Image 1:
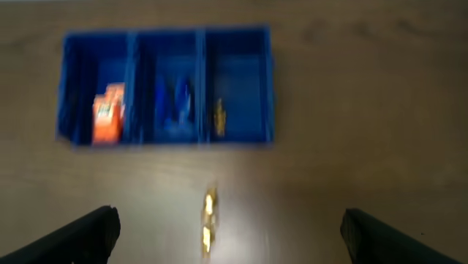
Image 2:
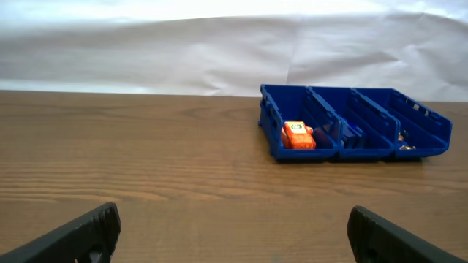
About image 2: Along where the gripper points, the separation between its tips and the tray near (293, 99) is 41.2 cm.
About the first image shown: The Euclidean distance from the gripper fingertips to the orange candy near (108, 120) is 32.6 cm.
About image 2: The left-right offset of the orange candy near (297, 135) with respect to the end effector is 9.6 cm to the right.
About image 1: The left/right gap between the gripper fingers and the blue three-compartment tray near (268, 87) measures 4.5 cm to the right.
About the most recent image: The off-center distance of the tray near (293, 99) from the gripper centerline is 10.9 cm to the right.
